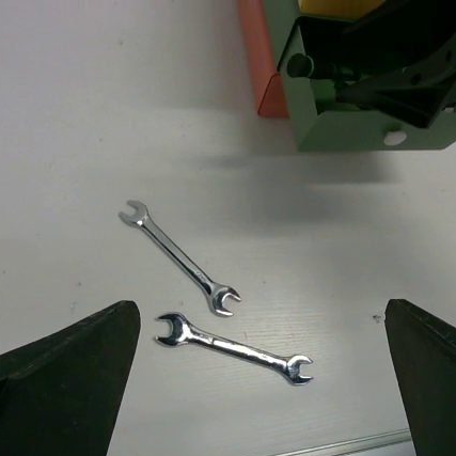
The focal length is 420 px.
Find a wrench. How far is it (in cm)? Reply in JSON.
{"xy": [140, 219], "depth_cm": 40.7}
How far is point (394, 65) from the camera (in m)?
0.413
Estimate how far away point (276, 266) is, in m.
0.436
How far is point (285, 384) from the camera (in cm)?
39.9
